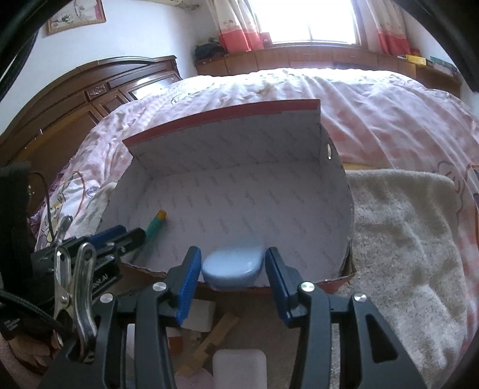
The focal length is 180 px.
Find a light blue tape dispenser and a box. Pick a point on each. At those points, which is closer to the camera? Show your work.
Light blue tape dispenser: at (232, 266), depth ≈ 10.6 cm
Box: at (224, 114), depth ≈ 18.5 cm
Depths: 10.6 < 18.5
Answer: light blue tape dispenser
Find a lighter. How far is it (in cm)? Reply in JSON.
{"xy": [155, 226], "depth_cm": 21.4}
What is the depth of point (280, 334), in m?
0.121
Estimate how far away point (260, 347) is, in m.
0.118
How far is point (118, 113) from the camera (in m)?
0.579
